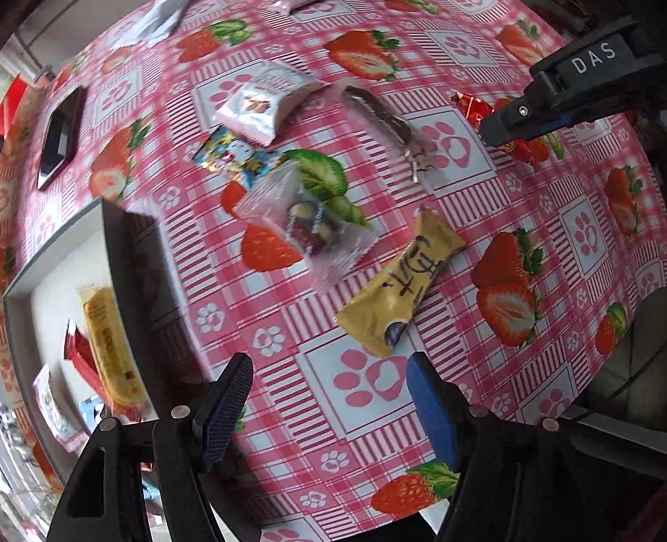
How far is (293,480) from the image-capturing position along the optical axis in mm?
148

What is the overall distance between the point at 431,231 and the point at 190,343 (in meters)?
0.174

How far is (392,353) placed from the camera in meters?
0.164

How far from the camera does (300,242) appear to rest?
0.511 ft

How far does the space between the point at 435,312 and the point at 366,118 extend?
0.493 feet

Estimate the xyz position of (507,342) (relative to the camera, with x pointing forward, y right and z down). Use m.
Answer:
(0.168, 0.131, 0.052)

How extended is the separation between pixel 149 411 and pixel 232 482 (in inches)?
3.20

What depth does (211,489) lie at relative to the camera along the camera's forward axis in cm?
12.9

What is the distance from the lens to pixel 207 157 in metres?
0.176

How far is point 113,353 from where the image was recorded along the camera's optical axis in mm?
128

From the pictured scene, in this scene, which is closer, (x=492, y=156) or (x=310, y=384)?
(x=310, y=384)

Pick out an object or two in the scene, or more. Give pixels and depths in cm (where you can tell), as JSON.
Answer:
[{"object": "white cloth", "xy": [158, 17]}, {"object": "white tray", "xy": [128, 260], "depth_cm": 15.6}, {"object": "yellow snack bar", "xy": [402, 281], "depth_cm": 16.3}, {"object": "yellow packet", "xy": [108, 339], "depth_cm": 12.8}, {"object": "dark bar", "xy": [388, 122], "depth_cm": 16.8}, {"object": "white cookie packet", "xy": [265, 103], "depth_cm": 16.8}]

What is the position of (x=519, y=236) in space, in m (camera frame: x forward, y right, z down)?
(0.179, 0.149, -0.030)

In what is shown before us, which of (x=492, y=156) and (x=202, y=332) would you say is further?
(x=492, y=156)

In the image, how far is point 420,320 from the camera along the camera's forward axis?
16.7cm

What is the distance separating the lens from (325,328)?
0.540 feet

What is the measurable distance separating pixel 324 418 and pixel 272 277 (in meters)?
0.096

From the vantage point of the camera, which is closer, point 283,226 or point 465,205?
point 283,226
